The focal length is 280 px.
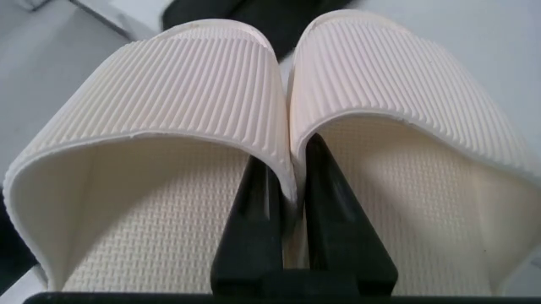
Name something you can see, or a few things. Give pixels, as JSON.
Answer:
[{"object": "cream ribbed fabric slippers", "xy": [194, 93]}]

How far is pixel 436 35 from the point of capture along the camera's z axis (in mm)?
295
